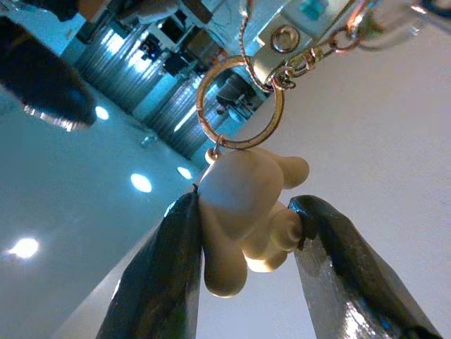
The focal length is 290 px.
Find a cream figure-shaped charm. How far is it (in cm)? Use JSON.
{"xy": [248, 226], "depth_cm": 8.4}
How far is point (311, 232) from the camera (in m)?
0.082
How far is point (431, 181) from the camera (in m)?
0.350
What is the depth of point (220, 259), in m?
0.083
